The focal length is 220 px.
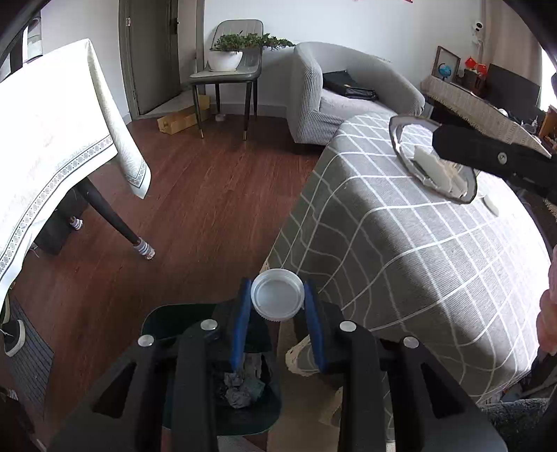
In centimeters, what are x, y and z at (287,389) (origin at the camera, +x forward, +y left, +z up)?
(44.7, -2.5, -42.9)

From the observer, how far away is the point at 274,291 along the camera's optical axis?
0.390 ft

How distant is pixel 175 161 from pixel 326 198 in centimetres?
114.3

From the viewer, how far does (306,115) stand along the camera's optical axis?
0.932 metres

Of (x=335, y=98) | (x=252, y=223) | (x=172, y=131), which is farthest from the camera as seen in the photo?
(x=172, y=131)

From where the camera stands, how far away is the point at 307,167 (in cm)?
109.4

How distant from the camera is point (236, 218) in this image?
833 mm

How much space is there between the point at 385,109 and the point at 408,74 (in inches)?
26.35

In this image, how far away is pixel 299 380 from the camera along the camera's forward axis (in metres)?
0.465

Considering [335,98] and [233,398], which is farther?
[335,98]

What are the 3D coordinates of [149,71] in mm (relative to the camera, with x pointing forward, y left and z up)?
(1497, 1335, 1612)

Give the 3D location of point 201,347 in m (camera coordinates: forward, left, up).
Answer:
(0.063, 0.027, -0.043)

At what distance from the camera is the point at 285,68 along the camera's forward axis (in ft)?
4.032

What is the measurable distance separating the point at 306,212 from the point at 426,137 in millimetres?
296

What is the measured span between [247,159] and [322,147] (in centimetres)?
48.3

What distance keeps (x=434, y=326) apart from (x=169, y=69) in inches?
112.99

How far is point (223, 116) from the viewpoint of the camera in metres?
1.472

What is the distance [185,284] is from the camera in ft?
2.067

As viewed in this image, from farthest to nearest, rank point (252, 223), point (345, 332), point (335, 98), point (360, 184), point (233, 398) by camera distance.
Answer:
point (335, 98) → point (252, 223) → point (233, 398) → point (360, 184) → point (345, 332)

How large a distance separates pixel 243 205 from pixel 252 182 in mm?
155

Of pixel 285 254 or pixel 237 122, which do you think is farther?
pixel 237 122

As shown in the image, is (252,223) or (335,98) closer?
(252,223)

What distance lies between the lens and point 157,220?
793 millimetres
